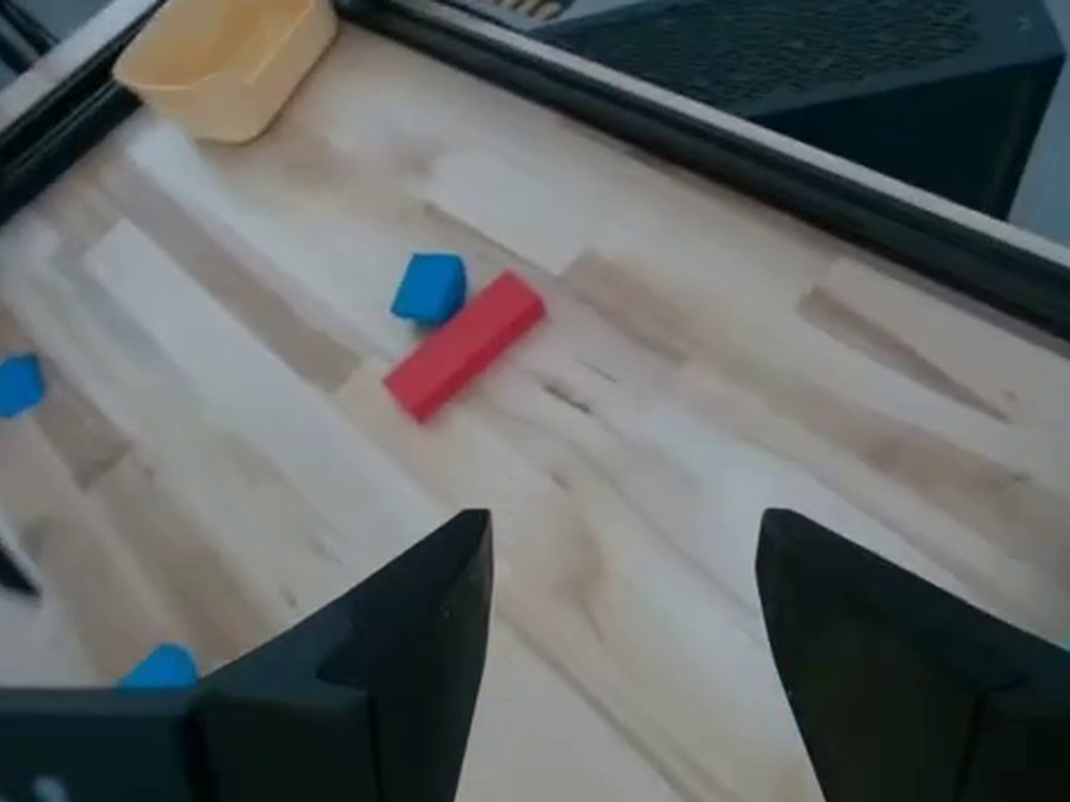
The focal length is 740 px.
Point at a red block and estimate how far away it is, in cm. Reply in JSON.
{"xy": [500, 312], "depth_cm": 38.6}
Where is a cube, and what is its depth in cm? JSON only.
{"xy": [436, 278], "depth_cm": 39.9}
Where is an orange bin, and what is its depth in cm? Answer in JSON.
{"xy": [207, 88], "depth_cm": 48.9}
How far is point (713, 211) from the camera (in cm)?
39.8
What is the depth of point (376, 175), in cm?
48.6
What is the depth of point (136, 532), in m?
0.400
